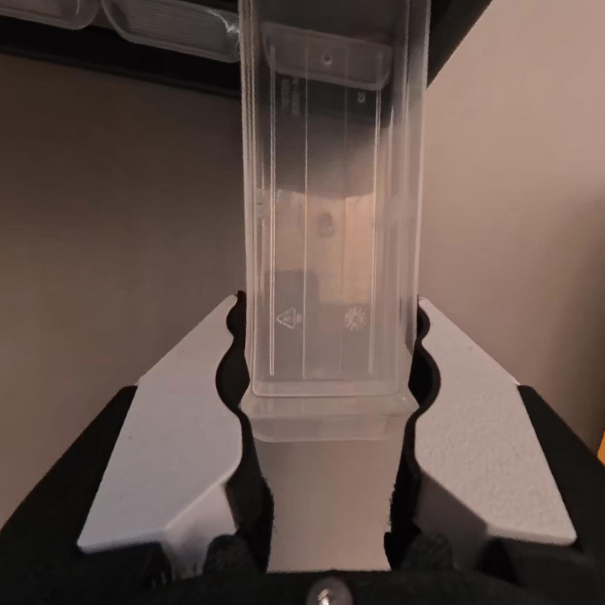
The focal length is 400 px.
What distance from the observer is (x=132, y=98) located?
220 millimetres

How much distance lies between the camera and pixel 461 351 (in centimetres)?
9.8

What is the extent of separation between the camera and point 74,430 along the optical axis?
238 mm

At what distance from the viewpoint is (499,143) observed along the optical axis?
8.75 inches

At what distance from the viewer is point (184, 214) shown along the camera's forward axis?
22.6 centimetres

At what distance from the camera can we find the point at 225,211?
0.23 m

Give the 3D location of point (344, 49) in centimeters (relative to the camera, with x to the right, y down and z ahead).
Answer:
(1.7, -9.0, 14.9)

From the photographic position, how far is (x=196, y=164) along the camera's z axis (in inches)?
8.80

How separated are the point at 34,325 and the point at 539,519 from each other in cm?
25.4

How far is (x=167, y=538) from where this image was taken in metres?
0.06

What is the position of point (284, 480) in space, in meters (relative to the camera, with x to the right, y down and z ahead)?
(-0.009, 0.113, 0.242)

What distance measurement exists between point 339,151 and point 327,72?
2.8cm

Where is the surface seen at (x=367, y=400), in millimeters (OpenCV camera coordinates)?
(26, 38, 146)

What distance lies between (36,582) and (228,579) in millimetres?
28

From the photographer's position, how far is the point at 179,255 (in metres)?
0.23

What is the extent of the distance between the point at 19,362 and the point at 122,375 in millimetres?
55
